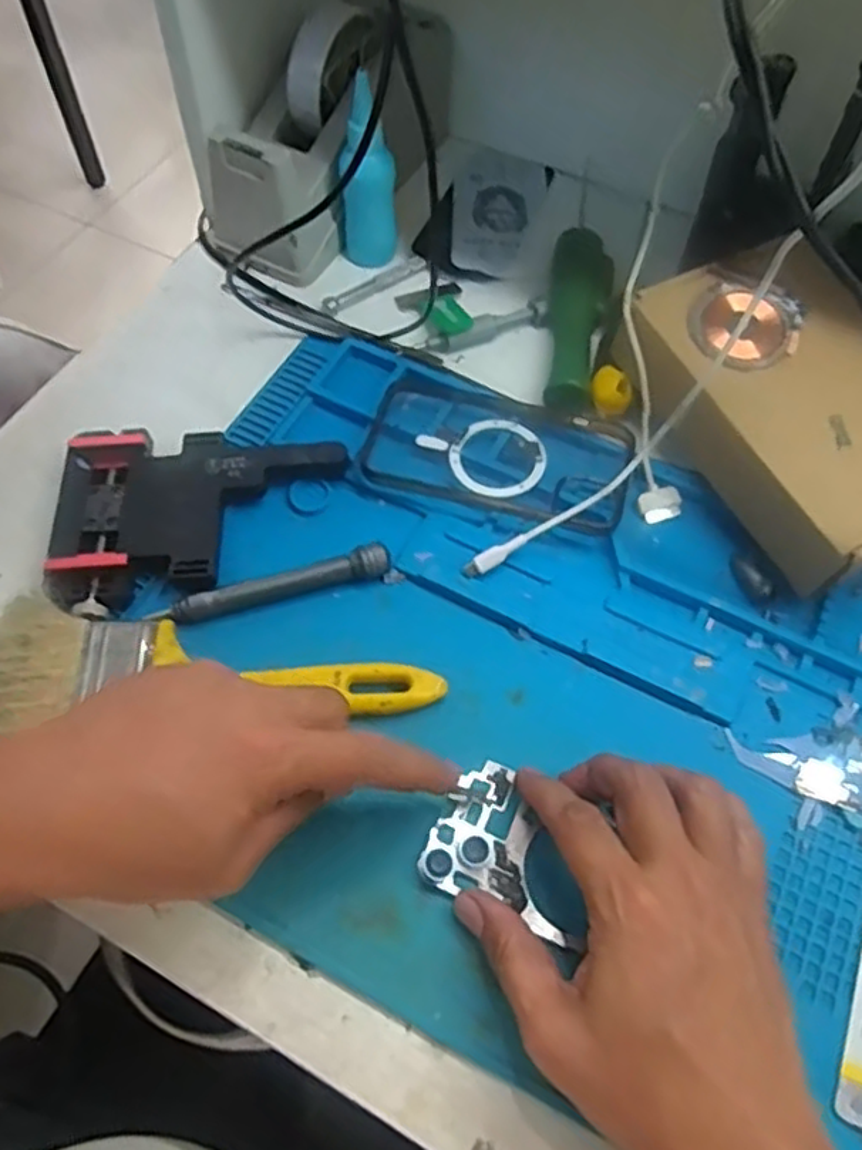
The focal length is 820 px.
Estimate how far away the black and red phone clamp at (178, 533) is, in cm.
44.3
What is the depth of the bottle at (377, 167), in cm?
52.4
